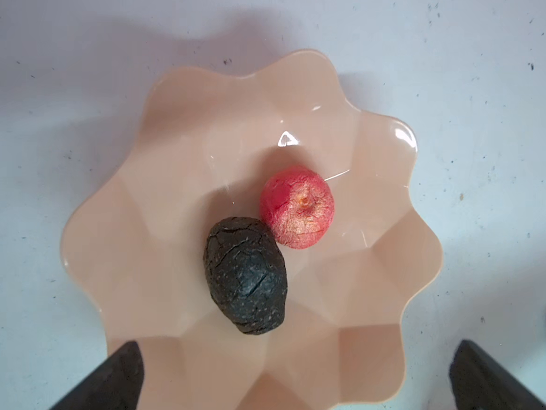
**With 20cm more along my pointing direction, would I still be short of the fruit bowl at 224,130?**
No

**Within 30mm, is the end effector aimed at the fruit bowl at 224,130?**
No

